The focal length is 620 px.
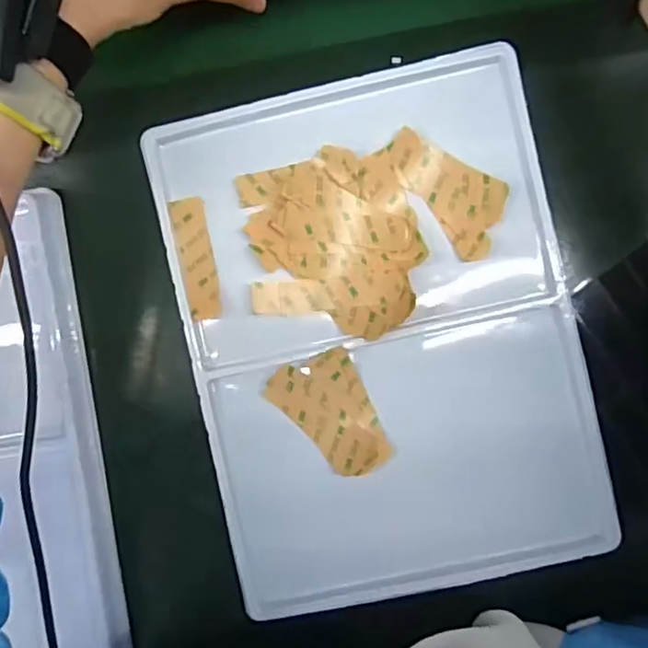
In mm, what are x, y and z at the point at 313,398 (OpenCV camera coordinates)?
(-7, 48, 401)

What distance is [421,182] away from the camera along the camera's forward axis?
1.295 ft

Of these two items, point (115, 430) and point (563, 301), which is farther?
point (115, 430)

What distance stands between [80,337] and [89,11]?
0.20m

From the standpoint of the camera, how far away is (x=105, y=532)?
0.41 metres

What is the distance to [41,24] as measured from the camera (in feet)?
0.94

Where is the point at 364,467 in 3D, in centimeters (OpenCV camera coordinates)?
(2.5, 8.9, 38.8)

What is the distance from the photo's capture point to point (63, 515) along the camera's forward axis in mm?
393

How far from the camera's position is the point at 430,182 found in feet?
1.29

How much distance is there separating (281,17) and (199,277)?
182mm

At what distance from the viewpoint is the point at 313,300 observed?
1.303 feet

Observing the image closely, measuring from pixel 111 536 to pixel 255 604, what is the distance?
105 mm

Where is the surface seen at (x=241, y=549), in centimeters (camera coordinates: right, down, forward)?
(-5.3, 14.5, 40.1)

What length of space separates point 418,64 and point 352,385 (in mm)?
206

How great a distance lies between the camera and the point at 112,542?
1.354ft

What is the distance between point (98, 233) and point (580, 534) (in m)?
0.37

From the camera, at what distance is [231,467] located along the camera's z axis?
15.94 inches

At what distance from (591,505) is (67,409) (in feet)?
1.10

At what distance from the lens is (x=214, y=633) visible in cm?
42.9

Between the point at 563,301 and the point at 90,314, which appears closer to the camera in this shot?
the point at 563,301
